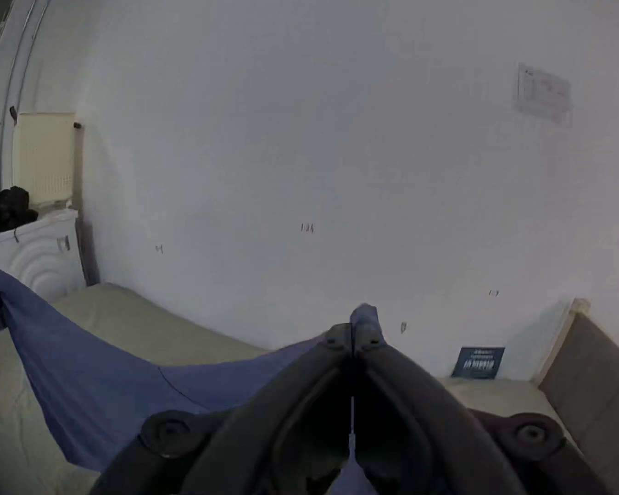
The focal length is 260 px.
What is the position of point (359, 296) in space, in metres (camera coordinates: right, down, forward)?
(0.149, 0.154, 0.789)

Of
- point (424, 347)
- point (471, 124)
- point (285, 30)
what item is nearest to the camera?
point (471, 124)

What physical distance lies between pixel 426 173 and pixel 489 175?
189 millimetres

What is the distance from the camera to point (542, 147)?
1.638ft

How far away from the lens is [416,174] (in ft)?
2.094

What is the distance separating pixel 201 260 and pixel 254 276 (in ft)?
0.742

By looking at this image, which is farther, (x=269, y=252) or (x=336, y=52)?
(x=269, y=252)

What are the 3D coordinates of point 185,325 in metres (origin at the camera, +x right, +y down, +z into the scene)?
(-0.513, 0.322, 0.981)

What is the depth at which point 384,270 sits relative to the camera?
0.743m

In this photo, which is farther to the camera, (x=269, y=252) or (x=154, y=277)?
(x=154, y=277)

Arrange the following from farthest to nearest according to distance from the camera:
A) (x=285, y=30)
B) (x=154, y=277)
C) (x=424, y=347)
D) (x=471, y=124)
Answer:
1. (x=154, y=277)
2. (x=424, y=347)
3. (x=285, y=30)
4. (x=471, y=124)

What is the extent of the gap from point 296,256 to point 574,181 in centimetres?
92.0

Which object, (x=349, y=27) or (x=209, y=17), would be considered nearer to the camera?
(x=349, y=27)

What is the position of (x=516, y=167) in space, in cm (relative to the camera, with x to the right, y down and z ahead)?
(57.7, -21.4, 54.5)

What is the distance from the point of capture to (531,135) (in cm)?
50.1

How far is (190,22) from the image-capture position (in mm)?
670

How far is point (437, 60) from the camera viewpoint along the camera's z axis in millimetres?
521

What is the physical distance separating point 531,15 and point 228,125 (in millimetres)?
1055

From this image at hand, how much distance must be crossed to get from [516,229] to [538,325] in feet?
1.286

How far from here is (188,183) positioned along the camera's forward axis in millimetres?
850

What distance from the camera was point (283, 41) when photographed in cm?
61.7

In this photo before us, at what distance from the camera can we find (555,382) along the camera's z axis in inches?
20.49

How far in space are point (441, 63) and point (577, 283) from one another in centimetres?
86.4
